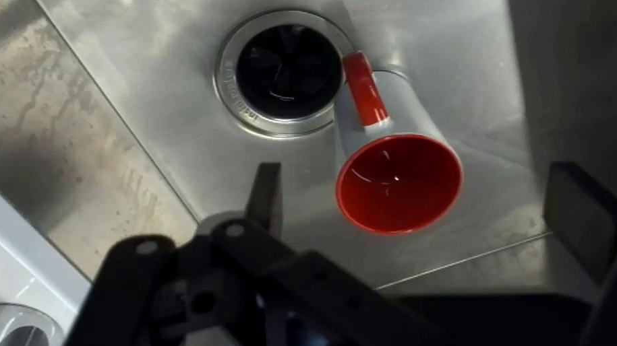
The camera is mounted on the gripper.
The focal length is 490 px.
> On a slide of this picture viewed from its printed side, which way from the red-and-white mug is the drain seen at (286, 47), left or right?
Left.
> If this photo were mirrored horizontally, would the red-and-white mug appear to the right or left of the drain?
Left.
